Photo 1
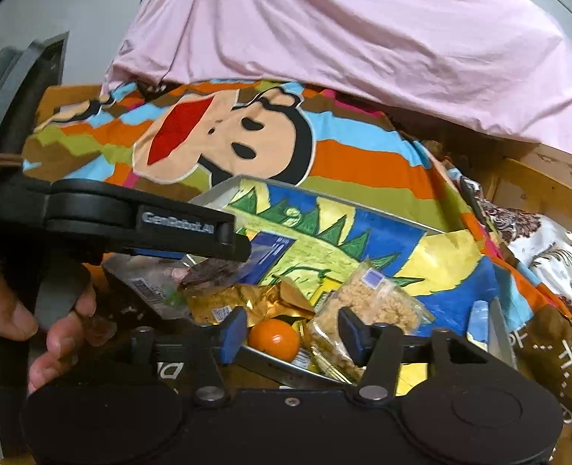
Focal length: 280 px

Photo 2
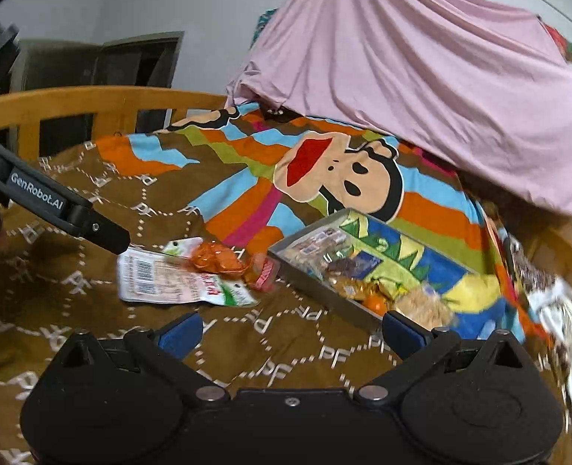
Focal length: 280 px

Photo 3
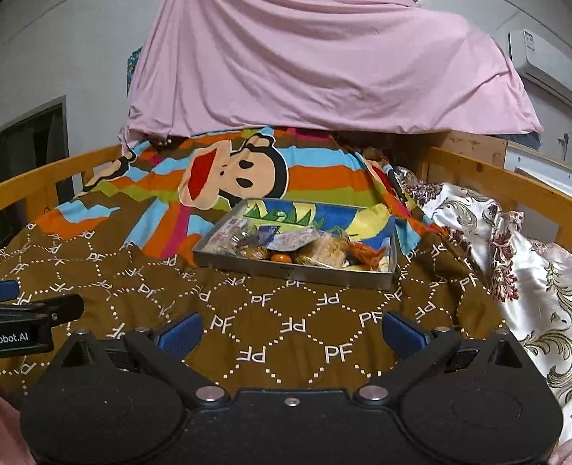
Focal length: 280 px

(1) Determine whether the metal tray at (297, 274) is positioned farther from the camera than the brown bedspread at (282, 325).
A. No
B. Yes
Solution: B
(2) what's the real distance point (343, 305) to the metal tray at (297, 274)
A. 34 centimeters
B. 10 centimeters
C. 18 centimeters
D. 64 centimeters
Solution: B
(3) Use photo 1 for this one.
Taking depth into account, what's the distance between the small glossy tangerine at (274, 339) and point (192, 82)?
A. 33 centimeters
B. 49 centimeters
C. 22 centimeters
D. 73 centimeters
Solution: D
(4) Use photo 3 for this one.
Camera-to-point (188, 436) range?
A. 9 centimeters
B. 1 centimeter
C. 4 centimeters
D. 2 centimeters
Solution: C
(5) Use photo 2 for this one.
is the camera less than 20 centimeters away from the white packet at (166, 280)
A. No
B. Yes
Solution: A
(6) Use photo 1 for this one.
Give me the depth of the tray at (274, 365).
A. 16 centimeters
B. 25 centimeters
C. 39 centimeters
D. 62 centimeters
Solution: A
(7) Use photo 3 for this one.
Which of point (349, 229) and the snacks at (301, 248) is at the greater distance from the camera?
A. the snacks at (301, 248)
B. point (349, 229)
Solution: B
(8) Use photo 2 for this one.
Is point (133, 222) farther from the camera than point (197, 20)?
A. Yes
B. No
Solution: B
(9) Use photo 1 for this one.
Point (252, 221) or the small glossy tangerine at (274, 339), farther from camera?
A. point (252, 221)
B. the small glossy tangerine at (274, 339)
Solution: A
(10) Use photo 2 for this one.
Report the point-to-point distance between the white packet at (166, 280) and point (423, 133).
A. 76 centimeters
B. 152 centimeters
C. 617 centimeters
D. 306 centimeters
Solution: A
